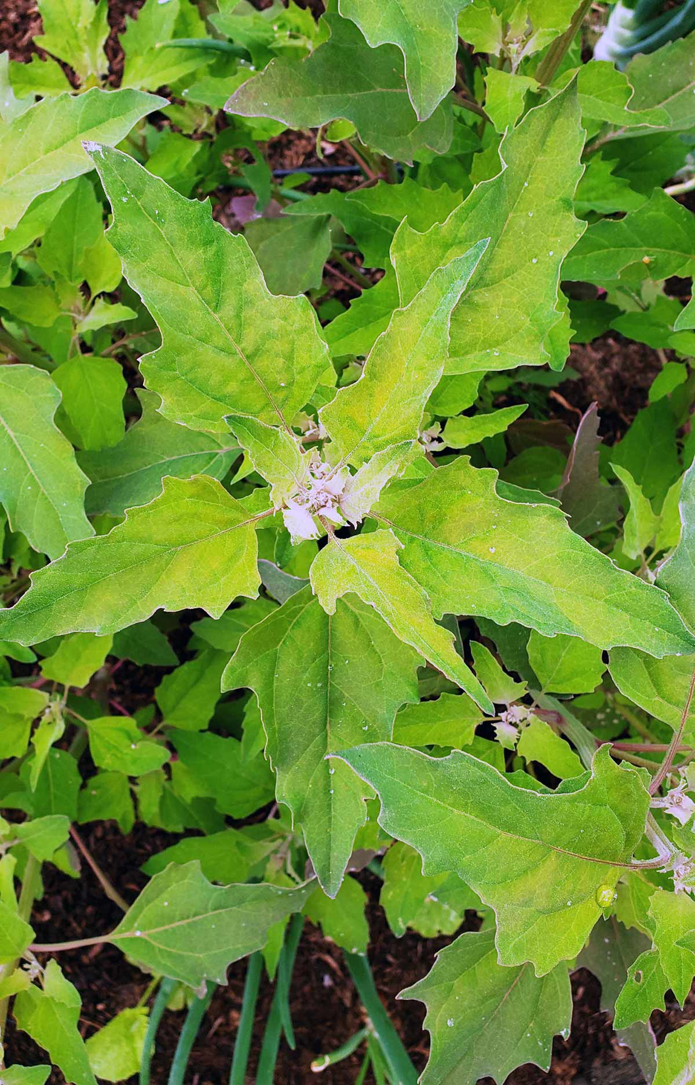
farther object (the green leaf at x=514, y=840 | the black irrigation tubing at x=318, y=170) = the black irrigation tubing
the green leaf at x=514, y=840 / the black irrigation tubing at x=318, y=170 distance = 40.5 centimeters
